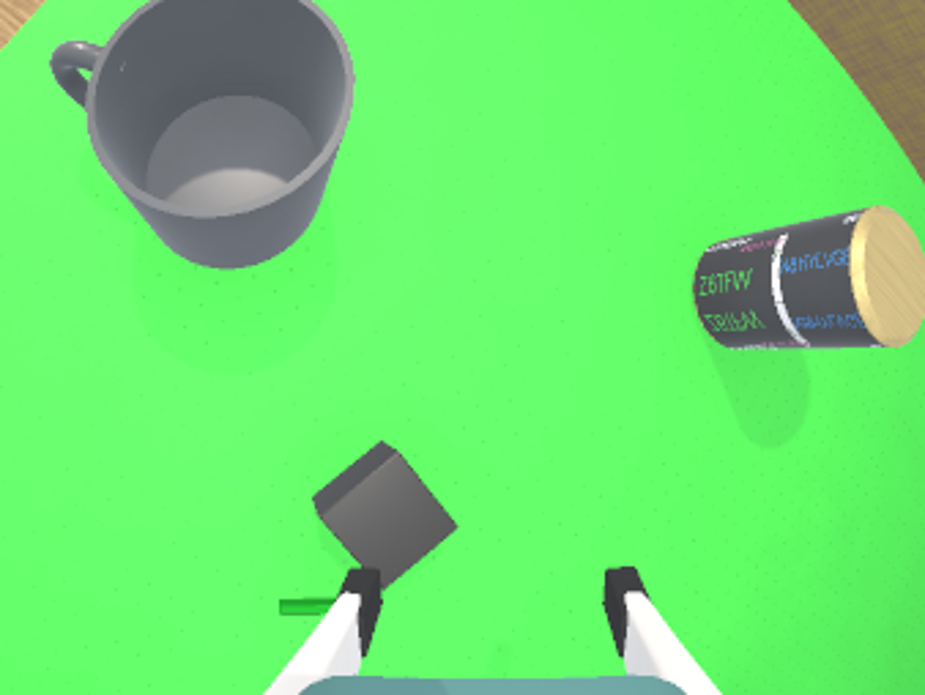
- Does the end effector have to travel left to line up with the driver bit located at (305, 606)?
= Yes.
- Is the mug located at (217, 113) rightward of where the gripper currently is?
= No.
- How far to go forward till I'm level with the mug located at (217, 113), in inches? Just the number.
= 5
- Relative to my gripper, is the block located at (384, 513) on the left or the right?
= left
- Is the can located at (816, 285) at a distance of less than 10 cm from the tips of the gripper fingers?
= No.
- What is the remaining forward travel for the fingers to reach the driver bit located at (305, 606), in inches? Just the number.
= 4
